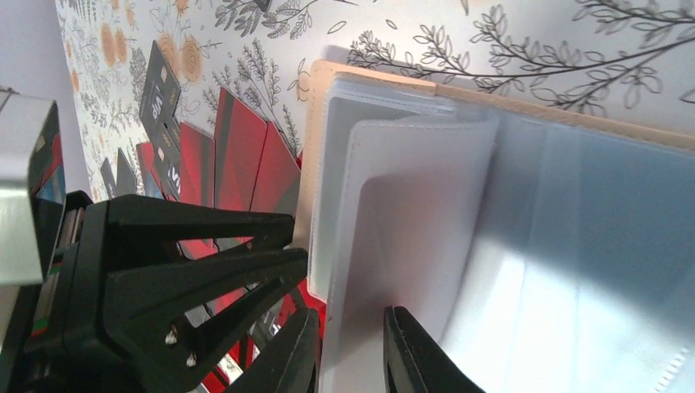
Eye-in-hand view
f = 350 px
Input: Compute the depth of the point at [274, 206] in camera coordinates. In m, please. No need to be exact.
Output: about 0.20 m
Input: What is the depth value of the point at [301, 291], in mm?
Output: about 196 mm
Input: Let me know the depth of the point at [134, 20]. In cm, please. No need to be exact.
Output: about 29 cm
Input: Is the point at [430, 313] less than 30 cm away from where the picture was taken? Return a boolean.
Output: true
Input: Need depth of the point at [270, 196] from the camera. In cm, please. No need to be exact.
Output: about 20 cm
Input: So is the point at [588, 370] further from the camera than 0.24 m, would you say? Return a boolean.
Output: false
